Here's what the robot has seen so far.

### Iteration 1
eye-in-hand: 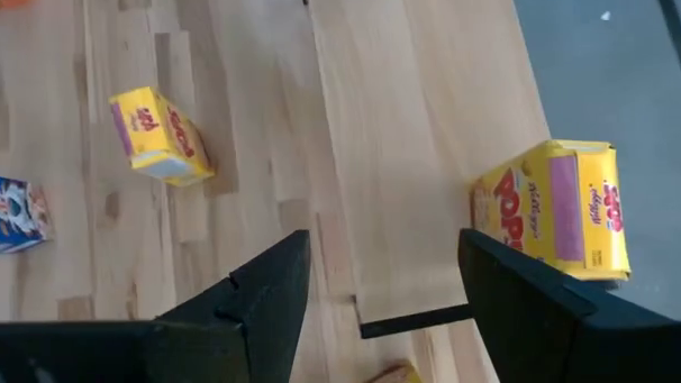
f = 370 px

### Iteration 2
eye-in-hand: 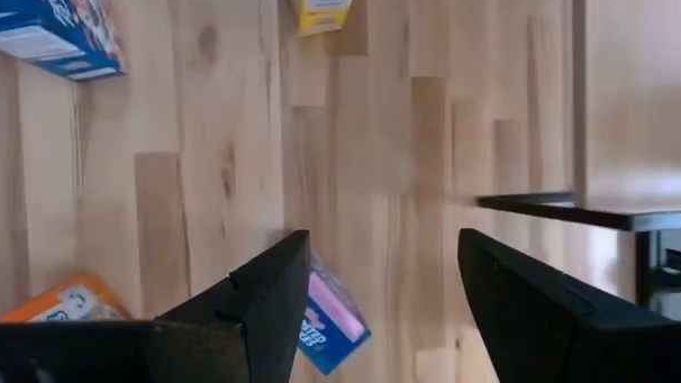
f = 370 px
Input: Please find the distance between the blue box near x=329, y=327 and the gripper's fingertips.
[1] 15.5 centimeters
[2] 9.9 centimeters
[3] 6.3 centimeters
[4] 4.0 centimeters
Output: 1
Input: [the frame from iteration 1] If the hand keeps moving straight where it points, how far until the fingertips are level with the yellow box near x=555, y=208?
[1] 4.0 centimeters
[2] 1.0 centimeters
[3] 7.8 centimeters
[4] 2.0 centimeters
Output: 3
